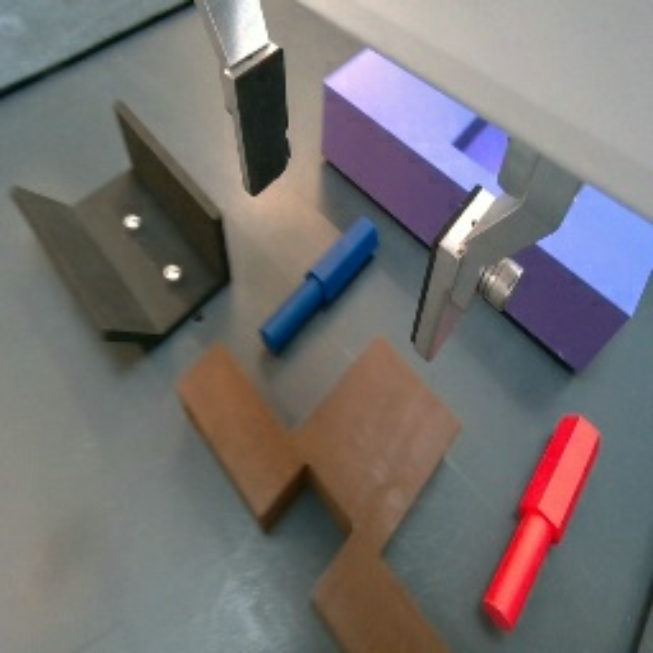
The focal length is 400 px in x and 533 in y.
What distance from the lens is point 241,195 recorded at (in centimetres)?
32.0

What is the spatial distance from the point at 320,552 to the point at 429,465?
67 millimetres

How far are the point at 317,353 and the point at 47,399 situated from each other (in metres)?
0.166

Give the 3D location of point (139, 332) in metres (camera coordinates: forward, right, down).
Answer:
(0.238, -0.108, 0.003)

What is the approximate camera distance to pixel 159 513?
0.213 m

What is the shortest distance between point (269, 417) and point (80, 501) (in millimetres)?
110

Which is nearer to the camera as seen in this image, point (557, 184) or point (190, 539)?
point (557, 184)

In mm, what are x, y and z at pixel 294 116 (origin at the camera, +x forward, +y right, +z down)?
(366, -23, -146)

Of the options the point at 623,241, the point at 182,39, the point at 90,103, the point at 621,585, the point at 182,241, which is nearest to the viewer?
the point at 621,585

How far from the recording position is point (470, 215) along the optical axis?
0.369ft

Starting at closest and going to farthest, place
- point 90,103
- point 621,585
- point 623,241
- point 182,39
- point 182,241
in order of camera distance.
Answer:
point 621,585 < point 623,241 < point 182,241 < point 90,103 < point 182,39

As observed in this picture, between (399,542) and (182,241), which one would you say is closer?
(399,542)

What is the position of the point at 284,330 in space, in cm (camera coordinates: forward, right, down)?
(24.9, -2.2, 0.2)

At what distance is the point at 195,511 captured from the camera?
21.5cm

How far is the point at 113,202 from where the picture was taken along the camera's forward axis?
301 millimetres

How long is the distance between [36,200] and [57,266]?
0.201 feet

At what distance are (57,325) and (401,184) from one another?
248 millimetres

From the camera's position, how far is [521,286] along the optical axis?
0.258m

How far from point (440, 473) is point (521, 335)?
0.334 feet

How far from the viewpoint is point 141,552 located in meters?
0.205

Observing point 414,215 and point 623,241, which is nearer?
point 623,241

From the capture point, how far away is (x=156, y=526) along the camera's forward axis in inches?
8.29

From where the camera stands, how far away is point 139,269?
275 millimetres
